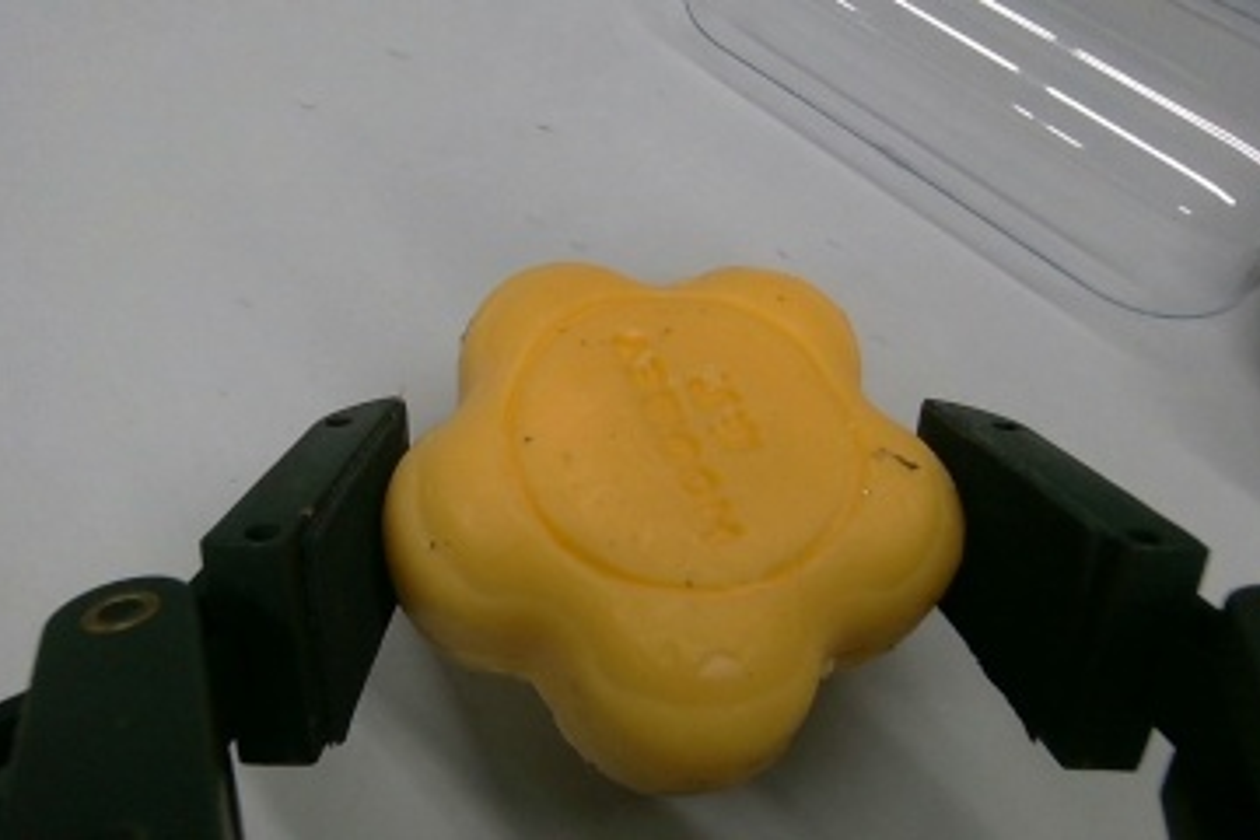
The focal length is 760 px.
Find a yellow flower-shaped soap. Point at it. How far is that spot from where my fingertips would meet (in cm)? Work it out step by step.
Where the fingertips would meet: pixel (653, 464), depth ≈ 11.2 cm
Yellow flower-shaped soap: pixel (673, 523), depth ≈ 6.8 cm
Ahead = object depth − fingertip depth = 6.8 − 11.2 = -4.4 cm
Right of the fingertips ≈ -0.2 cm
Down from the fingertips ≈ 0.3 cm
Total distance = √(ahead² + right² + down²) = √((-4.4)² + (-0.2)² + 0.3²) = 4.4 cm
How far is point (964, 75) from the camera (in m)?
0.16
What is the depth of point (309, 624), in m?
0.07
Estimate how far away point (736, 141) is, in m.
0.15
